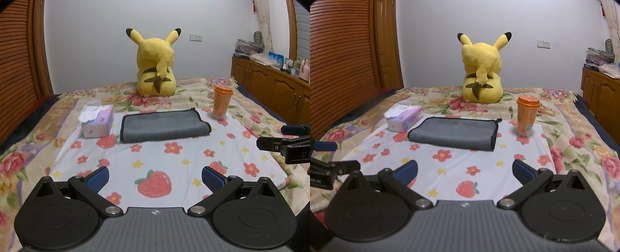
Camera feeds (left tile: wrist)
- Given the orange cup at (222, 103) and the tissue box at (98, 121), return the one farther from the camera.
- the orange cup
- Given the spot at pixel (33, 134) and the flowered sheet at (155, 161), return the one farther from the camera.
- the spot at pixel (33, 134)
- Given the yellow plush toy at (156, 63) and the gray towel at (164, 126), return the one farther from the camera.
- the yellow plush toy
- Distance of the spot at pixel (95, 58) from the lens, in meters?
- 1.482m
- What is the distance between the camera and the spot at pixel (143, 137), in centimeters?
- 44.3cm
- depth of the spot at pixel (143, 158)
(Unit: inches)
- 15.3in
